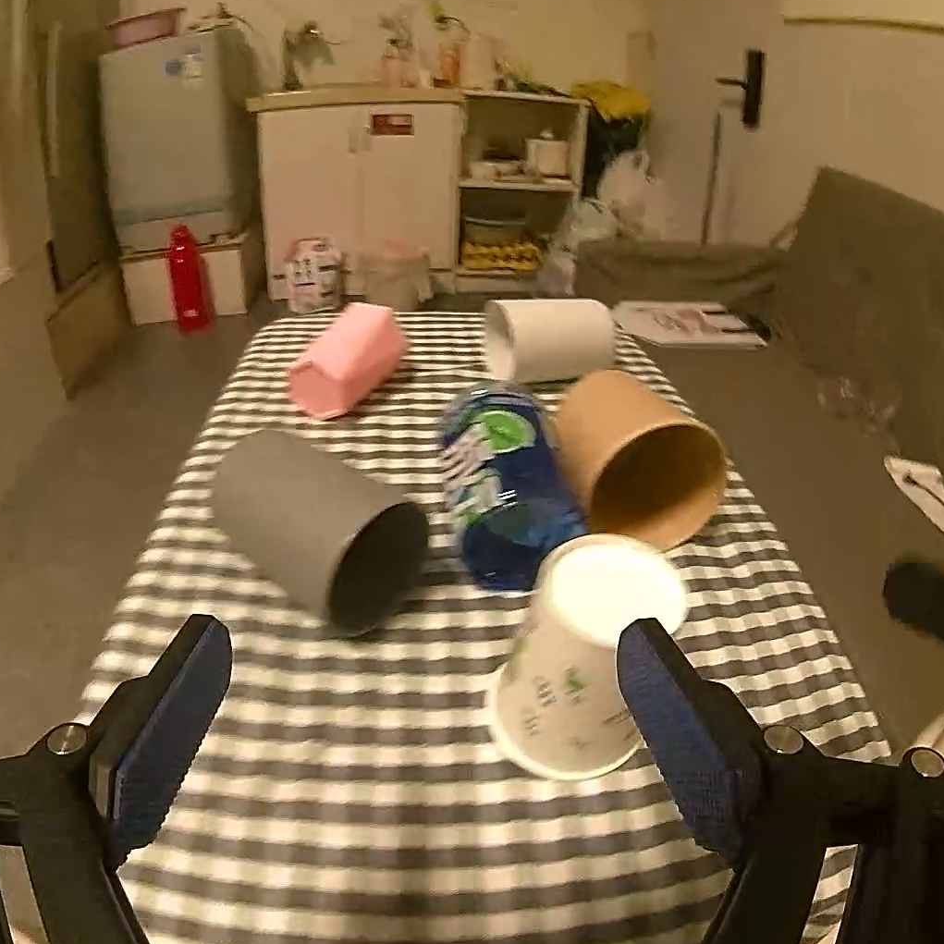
Switching this landscape shot to portrait by rotating it 90 degrees to the left, is the grey cup at (343, 541) above or below the white cup at (554, 704)?
below

A curtain drawn across the picture starting from the left side would cover which first, the grey cup at (343, 541) or the brown paper cup at (646, 470)?
the grey cup

If the arm swaps the places of the pink cup at (363, 345) and the brown paper cup at (646, 470), which way does the pink cup at (363, 345) travel in the image, right or left?
right

If the image is read out row by row starting from the top, is the white cup at (554, 704) reached after the grey cup at (343, 541)?
yes

